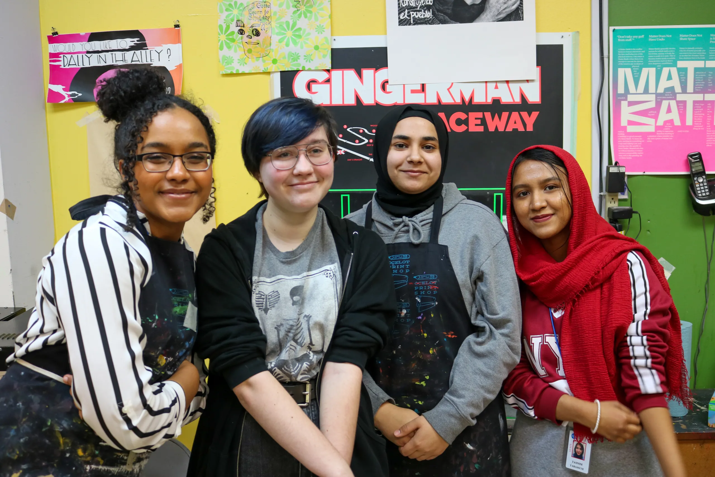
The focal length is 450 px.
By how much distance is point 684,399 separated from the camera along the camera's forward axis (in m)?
1.25

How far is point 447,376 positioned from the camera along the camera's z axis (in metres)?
1.26

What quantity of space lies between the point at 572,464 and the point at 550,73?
1.63 m

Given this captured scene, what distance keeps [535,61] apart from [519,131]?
1.03 feet

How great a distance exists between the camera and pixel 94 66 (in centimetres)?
216

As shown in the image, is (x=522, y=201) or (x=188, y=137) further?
(x=522, y=201)

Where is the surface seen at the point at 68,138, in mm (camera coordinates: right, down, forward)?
(-1425, -493, 2207)

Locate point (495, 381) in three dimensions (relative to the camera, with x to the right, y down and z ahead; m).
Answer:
(0.37, 0.39, 1.21)

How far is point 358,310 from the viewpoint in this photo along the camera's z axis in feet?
3.44

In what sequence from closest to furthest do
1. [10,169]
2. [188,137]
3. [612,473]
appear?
[188,137], [612,473], [10,169]

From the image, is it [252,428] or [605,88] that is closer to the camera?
[252,428]

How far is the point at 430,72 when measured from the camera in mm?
2062

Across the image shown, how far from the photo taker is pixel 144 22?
212 cm

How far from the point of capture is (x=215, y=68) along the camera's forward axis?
2.12 metres

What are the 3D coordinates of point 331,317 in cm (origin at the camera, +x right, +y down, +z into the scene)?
(-6, 18, 104)

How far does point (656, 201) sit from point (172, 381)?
2156mm

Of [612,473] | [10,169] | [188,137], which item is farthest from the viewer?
[10,169]

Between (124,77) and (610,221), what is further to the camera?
(610,221)

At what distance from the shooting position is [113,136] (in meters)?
1.02

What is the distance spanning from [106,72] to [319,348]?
191 cm

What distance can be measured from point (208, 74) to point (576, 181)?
1.69 metres

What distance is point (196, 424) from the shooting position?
2.15 metres

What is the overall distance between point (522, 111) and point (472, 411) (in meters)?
1.44
